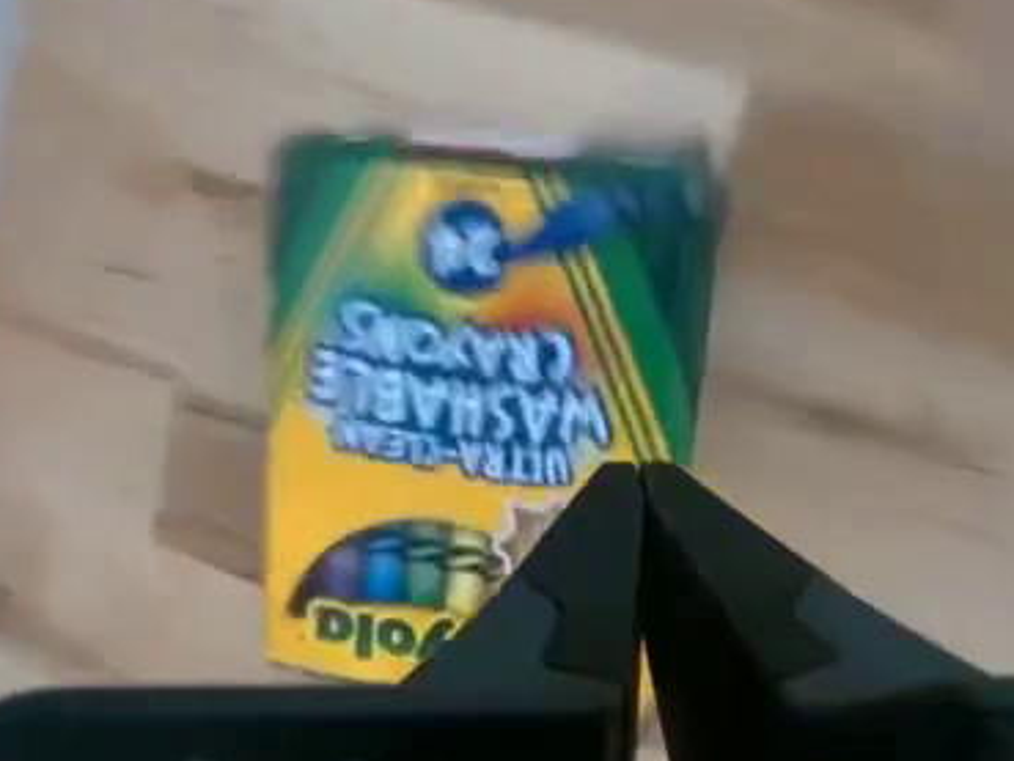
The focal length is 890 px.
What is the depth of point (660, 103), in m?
0.151
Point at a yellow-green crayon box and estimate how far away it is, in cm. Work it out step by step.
Position in the image: (493, 276)
Opposite edges: (273, 405), (693, 422)
Apparent span = √((693 − 273)² + (422 − 405)²) = 420 px
True span ≈ 7.6 cm
Depth = focal length × true span ÷ apparent span = 890 × 7.6 ÷ 420 = 16.1 cm
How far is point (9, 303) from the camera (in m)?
0.195
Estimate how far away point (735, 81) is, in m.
0.147
